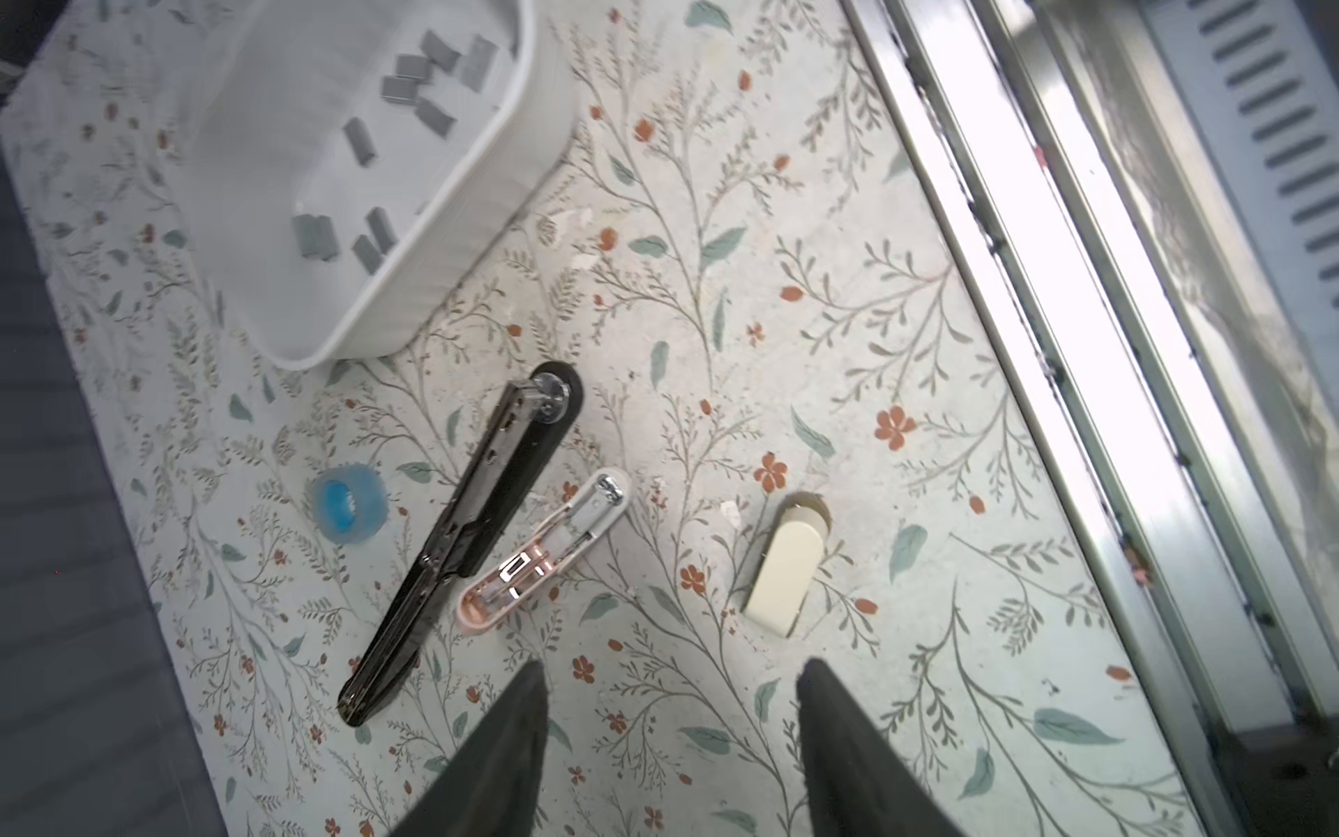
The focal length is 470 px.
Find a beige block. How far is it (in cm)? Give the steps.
Location: (787, 566)
Endpoints: (764, 626), (812, 507)
Span in the image = sqrt((812 - 764)^2 + (626 - 507)^2) = 128 px
Physical span ≈ 5.9 cm
Depth = focal length * physical span / span in the image = 470 * 5.9 / 128 = 21.7 cm
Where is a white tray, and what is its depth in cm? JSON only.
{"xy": [464, 240], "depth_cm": 26.8}
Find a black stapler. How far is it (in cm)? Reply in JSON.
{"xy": [471, 536], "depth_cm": 29.3}
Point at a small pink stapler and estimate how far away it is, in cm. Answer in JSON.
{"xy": [542, 550], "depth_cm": 26.9}
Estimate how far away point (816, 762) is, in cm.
8.2
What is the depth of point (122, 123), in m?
0.408
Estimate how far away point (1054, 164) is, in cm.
20.4
